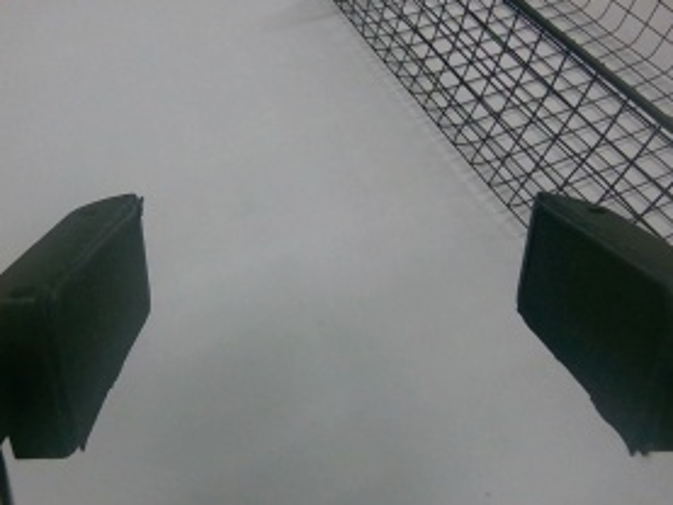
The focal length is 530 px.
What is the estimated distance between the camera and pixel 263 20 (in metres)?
0.299

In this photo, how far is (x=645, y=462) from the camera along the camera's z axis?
17.8 cm

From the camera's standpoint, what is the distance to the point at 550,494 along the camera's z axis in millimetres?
170

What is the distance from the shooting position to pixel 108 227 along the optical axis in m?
0.086

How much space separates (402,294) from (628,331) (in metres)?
0.124

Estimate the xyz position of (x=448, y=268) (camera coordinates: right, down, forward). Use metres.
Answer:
(0.044, 0.006, 0.214)

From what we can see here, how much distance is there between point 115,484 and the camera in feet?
0.516

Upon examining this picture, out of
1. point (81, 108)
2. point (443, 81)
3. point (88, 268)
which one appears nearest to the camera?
point (88, 268)

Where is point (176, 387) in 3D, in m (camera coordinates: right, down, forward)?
(-0.055, 0.046, 0.176)

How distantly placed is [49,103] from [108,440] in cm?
17.2

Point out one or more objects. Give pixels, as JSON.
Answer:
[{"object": "basket", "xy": [611, 83]}]

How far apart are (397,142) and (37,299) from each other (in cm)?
20.6

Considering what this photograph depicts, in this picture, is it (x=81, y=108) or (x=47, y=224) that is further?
(x=81, y=108)

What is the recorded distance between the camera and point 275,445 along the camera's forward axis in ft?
0.554

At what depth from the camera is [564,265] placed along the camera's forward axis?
0.095 meters

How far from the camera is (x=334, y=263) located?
210 mm

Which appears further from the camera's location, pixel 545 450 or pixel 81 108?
pixel 81 108

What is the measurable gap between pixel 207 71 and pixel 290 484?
0.672ft
